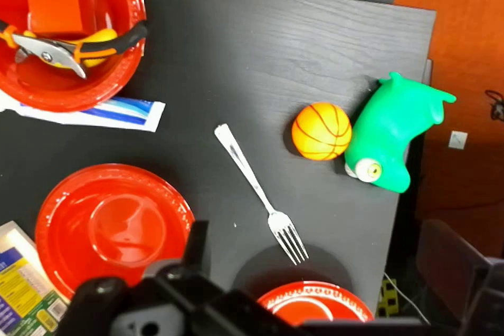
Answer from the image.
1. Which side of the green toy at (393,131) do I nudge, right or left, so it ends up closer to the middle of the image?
right
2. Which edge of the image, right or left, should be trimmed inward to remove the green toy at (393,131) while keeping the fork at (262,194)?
right
